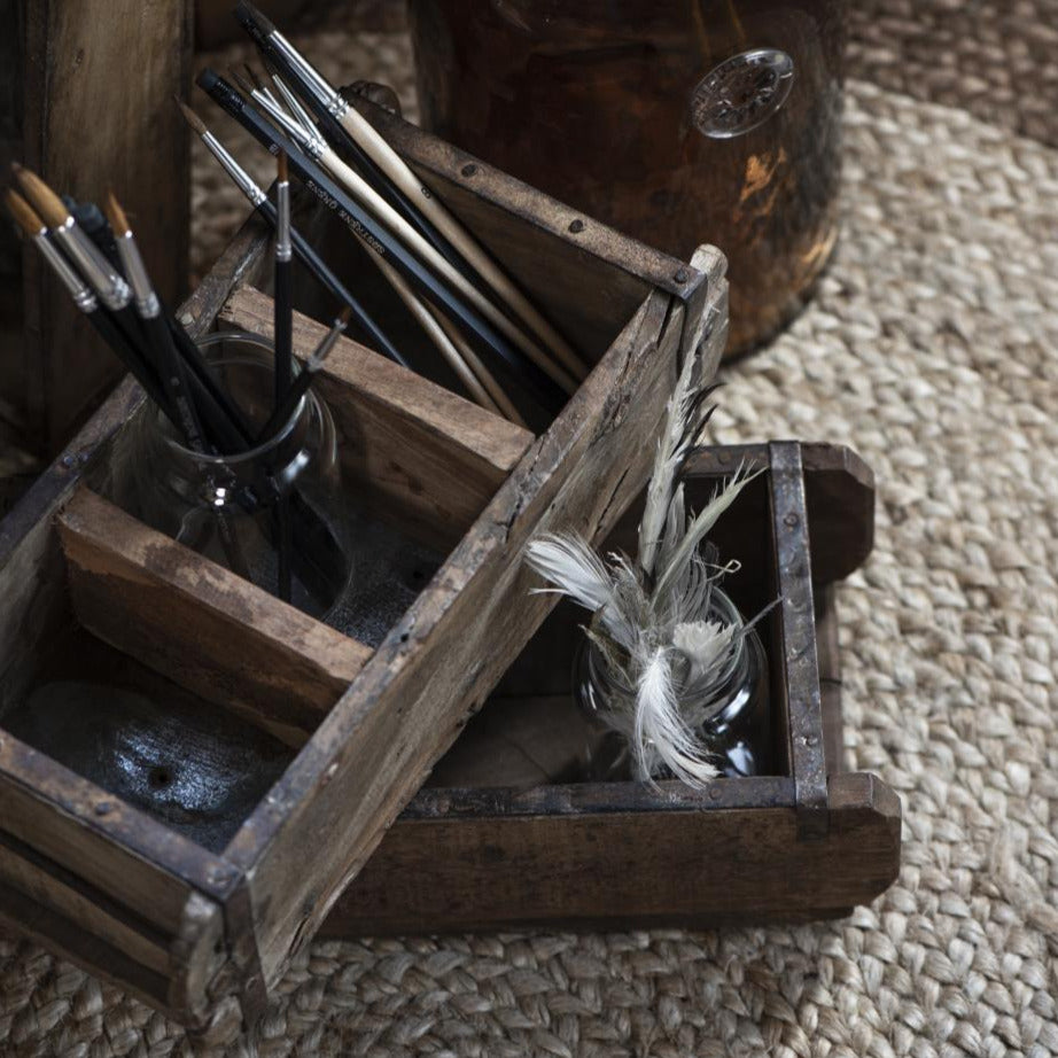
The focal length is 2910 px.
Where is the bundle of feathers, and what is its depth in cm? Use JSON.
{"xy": [660, 606], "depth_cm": 107.4}
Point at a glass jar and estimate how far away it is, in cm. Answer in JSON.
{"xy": [253, 485], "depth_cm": 101.8}
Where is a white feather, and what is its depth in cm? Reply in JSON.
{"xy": [666, 728], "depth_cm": 105.4}
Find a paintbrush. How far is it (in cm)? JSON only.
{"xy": [282, 347], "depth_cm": 99.0}
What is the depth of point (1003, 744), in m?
1.226
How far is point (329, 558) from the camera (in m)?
1.070
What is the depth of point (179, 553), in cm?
100.7
